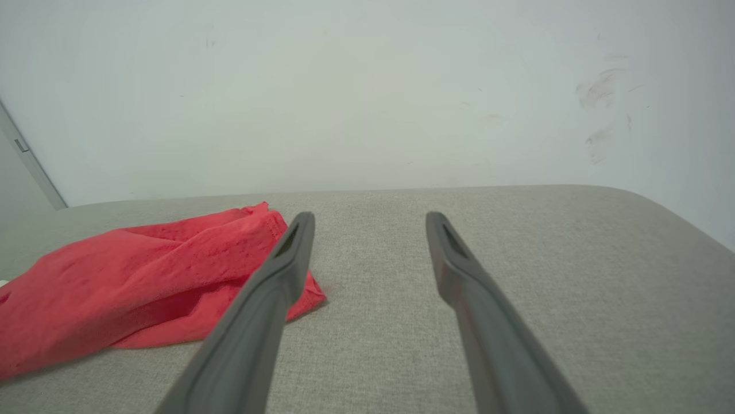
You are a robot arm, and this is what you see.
1. Depth check: which is nearer the camera, the pale wall seen at (368, 85) or point (108, 351)?
Point (108, 351)
2. Depth check: which is nearer the camera, point (115, 240) or point (354, 359)?
Point (354, 359)
3. Depth check: which is nearer the camera, point (330, 196) or point (656, 145)?
Point (330, 196)
4. Depth check: which is nearer the camera, point (139, 348) or point (441, 49)?
Point (139, 348)
5. Any idea how far the pale wall seen at (368, 85) is from point (139, 348)?
51.3 centimetres
